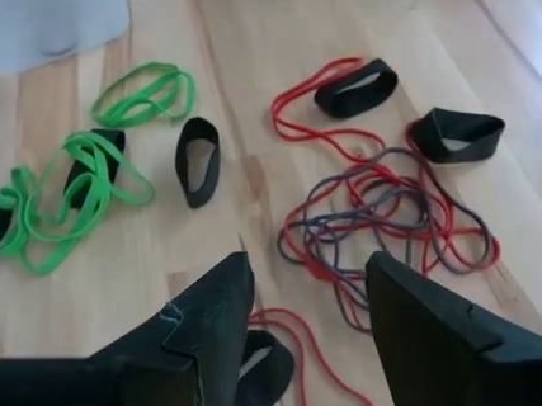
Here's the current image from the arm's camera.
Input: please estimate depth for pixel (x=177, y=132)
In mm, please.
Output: 271 mm.
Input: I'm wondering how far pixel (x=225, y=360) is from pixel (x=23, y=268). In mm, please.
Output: 205 mm.
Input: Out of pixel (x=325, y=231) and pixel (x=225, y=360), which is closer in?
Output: Pixel (x=225, y=360).
